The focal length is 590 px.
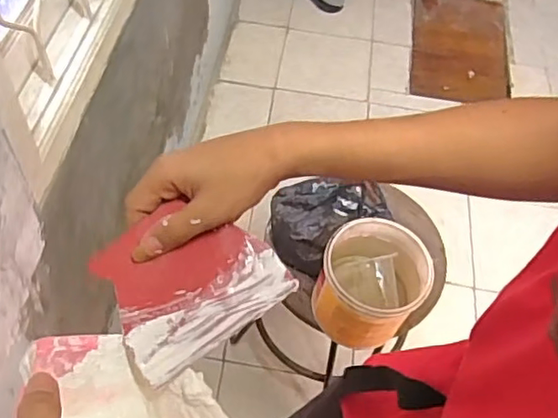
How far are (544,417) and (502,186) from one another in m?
0.22

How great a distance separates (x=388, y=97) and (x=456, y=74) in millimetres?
310

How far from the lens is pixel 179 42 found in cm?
129.2

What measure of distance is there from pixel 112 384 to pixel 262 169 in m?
0.20

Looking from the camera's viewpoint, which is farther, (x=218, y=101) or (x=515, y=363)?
(x=218, y=101)

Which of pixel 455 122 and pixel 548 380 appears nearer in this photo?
pixel 548 380

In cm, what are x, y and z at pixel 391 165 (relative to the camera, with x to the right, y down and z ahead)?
(8.4, -3.3, 44.4)

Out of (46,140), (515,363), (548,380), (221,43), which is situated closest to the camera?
(548,380)

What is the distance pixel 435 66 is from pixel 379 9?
0.979 ft

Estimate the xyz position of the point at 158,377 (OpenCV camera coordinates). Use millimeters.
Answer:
(-85, 119, 416)

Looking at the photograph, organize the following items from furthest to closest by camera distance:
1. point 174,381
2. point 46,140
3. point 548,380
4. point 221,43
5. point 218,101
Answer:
point 221,43
point 218,101
point 46,140
point 174,381
point 548,380

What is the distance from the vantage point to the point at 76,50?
831 millimetres

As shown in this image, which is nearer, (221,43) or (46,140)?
(46,140)

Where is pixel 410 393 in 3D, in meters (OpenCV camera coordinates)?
(0.095, 0.133, 0.436)

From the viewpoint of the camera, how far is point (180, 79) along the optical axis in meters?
1.37

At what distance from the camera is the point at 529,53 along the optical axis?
81.67 inches

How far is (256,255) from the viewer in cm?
43.6

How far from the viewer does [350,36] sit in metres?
2.02

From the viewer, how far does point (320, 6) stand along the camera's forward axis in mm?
2055

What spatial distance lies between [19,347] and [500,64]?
6.252 feet

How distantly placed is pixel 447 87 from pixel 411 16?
0.35 m

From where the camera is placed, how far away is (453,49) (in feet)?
6.89

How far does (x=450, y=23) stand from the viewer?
7.145 feet
